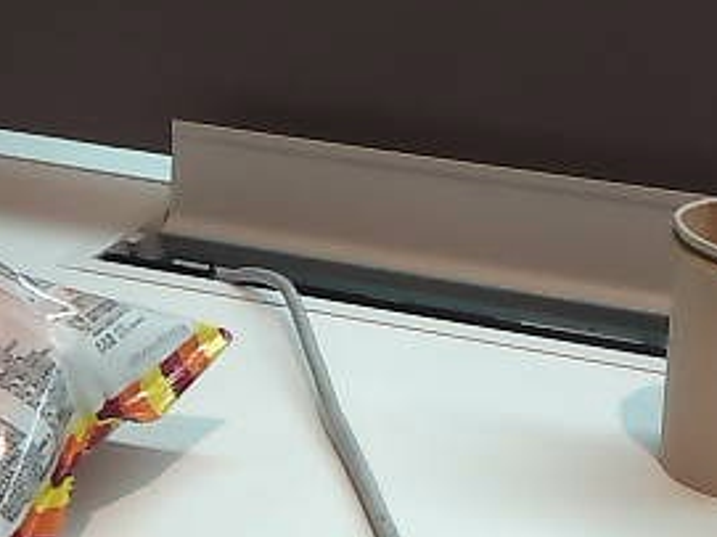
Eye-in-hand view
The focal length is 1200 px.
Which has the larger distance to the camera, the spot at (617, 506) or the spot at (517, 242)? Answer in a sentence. My answer is the spot at (517, 242).
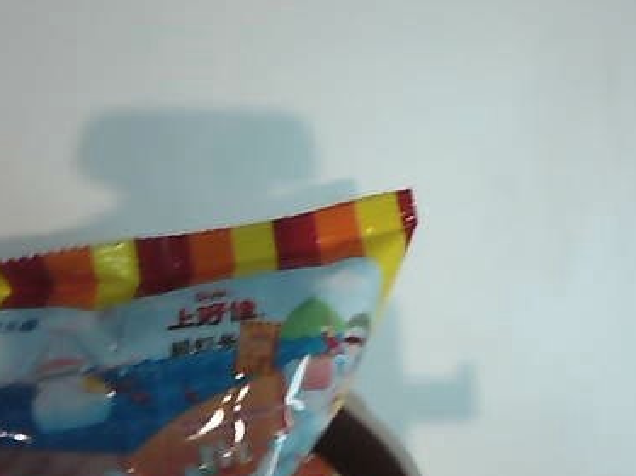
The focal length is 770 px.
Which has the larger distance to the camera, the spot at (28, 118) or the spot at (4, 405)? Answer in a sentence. My answer is the spot at (28, 118).
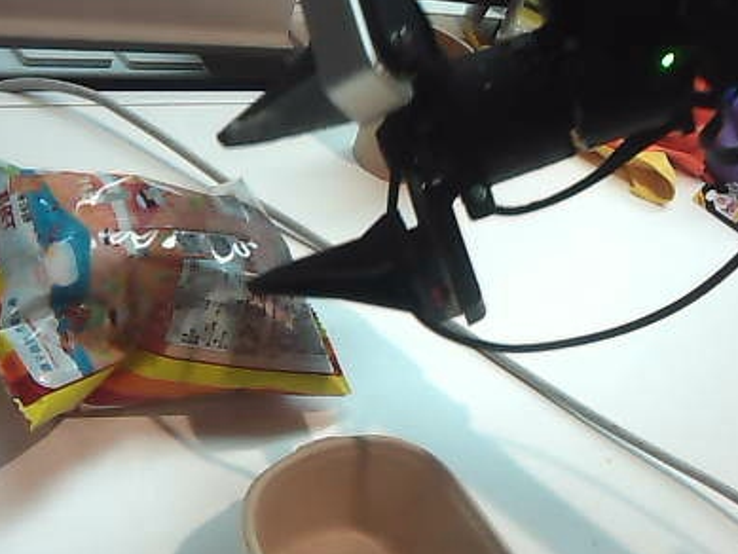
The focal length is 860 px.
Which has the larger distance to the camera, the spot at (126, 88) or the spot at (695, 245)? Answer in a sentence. My answer is the spot at (695, 245).
